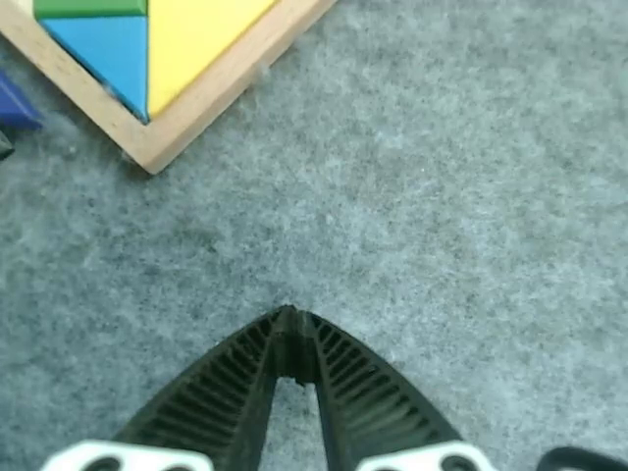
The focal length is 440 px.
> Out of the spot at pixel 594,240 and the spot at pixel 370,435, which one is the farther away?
spot at pixel 594,240
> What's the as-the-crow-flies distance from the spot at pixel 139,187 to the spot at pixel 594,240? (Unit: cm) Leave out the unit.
14.6
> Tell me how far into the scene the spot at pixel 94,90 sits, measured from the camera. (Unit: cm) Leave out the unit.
13.3
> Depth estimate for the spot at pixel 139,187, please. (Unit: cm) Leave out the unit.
13.8
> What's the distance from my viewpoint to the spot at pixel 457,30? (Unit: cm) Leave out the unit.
15.1
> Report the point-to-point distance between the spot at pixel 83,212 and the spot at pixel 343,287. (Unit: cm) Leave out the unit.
8.3
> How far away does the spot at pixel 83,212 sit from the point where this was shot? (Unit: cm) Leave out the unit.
13.6
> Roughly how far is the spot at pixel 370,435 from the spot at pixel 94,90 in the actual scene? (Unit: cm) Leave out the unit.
12.3
